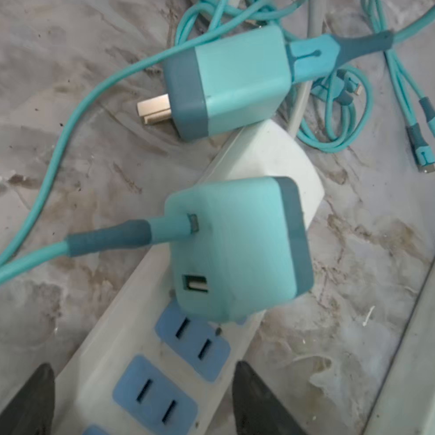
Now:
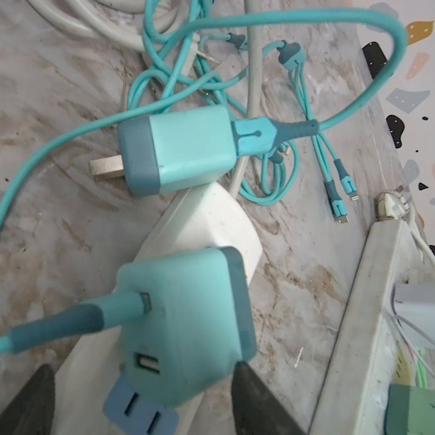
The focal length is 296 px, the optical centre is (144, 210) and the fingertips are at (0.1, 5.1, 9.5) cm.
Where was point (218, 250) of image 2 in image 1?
[271, 178]
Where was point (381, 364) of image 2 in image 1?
out of view
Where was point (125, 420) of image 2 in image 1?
[176, 342]
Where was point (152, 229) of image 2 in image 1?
[202, 173]
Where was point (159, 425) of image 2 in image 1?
[210, 351]
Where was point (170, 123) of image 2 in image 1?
[217, 50]
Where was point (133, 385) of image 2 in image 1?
[183, 307]
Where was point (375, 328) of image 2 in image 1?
out of view
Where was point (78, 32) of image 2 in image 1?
out of view
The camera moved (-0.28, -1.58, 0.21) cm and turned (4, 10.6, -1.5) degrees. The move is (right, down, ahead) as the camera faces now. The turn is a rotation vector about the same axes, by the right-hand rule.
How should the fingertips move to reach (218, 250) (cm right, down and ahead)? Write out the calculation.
Match in image 1: (271, 178)
Lens distortion: small, but non-square pixels can throw off triangulation
Estimated depth: about 10.7 cm
Right of the camera = (x - centre x) * depth / focal length = (218 - 144) * 10.7 / 296 = 2.7 cm
Down from the camera = (y - centre y) * depth / focal length = (250 - 210) * 10.7 / 296 = 1.4 cm
From the fingertips = (right, down, depth) - fingertips = (2.7, 1.4, 10.7) - (0.1, 5.1, 9.5) = (2.6, -3.7, 1.2) cm
Would closing now pinch that exact spot? no
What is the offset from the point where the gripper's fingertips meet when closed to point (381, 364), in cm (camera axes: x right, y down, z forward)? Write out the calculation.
Match in image 1: out of view, so can't triangulate
Estimated depth: about 22.6 cm
Right of the camera: about 18.1 cm
Down from the camera: about 11.0 cm
From the fingertips = (right, down, depth) - fingertips = (18.1, 11.0, 22.6) - (0.1, 5.1, 9.5) = (18.0, 5.9, 13.1) cm
Would closing now pinch that exact spot? no
